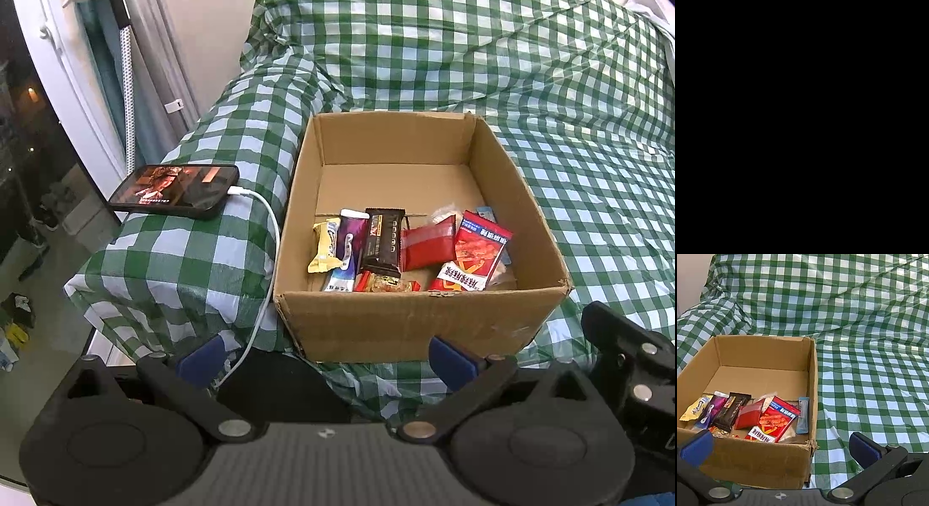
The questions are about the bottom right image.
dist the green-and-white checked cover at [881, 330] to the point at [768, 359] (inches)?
18.5 in or so.
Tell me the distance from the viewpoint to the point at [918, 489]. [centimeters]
It's 5.4 cm away.
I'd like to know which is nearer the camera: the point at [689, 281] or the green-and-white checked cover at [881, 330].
The green-and-white checked cover at [881, 330], I think.
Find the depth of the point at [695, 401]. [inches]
I'd say 17.4 in.
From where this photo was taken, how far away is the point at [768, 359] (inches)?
Looks like 22.5 in.
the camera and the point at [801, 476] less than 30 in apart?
Yes.
